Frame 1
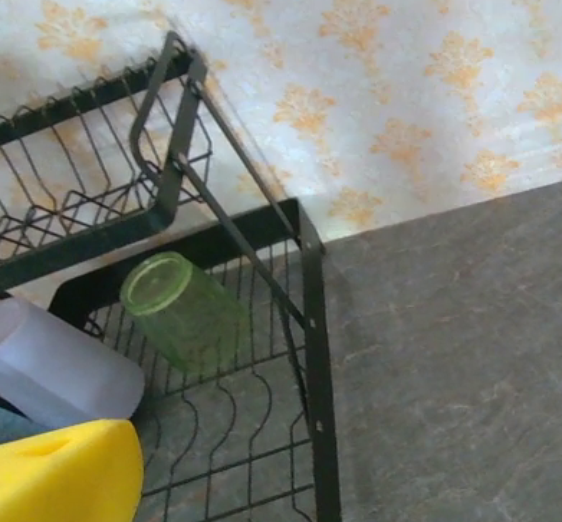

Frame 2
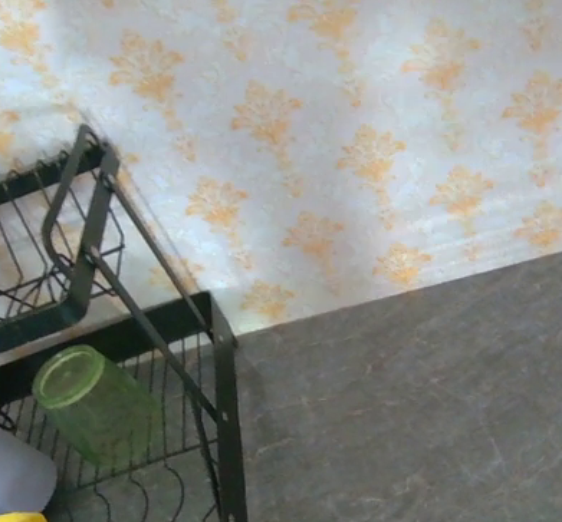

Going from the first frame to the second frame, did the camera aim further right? yes
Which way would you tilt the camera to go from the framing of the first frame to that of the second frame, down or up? up
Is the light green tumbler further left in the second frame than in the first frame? yes
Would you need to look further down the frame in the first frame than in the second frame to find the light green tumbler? no
